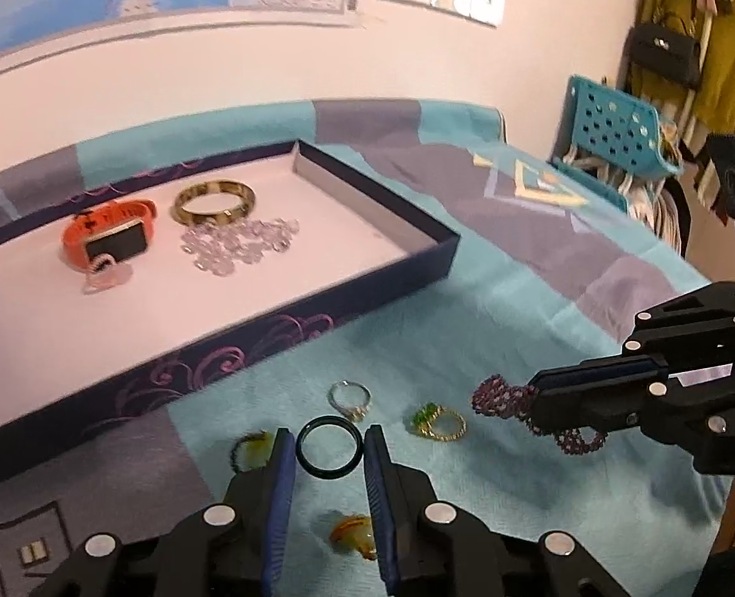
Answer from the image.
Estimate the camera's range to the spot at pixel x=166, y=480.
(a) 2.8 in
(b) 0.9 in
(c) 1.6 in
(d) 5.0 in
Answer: d
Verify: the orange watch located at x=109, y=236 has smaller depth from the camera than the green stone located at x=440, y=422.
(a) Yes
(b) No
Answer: b
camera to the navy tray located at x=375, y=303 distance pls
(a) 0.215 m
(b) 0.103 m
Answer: a
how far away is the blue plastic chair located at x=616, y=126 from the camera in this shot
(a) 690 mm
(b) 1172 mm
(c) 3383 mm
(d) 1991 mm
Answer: a
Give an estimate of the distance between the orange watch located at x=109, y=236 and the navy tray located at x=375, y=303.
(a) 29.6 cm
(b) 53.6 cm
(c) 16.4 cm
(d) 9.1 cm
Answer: c
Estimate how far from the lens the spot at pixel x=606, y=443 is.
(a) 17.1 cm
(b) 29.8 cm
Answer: a
